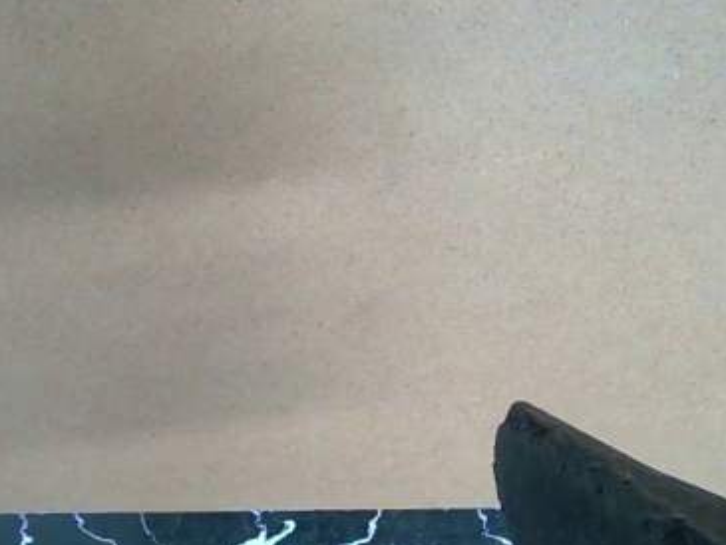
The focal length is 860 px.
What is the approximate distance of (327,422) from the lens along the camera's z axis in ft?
0.801

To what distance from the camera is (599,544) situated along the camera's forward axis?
0.357ft

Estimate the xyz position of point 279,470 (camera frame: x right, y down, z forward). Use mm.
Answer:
(-25, 58, 251)

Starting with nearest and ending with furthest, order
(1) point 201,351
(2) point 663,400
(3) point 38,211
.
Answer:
(3) point 38,211
(1) point 201,351
(2) point 663,400

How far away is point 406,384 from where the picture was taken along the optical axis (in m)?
0.242

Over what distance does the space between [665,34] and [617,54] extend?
11mm

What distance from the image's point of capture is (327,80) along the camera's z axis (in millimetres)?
196

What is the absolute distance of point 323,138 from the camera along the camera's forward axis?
7.96 inches

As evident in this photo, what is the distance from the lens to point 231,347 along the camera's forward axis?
0.745 ft

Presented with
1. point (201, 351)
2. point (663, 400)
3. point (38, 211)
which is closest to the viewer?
point (38, 211)

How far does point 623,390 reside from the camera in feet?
0.832

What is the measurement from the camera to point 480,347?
0.783ft

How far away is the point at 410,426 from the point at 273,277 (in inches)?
2.54

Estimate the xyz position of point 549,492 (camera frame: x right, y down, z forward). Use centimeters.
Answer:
(2.6, 3.1, 12.6)

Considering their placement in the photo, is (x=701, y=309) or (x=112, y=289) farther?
(x=701, y=309)

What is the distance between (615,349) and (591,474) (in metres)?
0.140

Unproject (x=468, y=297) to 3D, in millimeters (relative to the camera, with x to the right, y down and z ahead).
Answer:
(27, 7, 230)

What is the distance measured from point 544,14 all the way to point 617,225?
5.9 cm

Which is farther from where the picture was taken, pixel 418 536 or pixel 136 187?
pixel 418 536

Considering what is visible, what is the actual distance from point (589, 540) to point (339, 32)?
12.2 centimetres

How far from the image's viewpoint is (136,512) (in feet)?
0.825
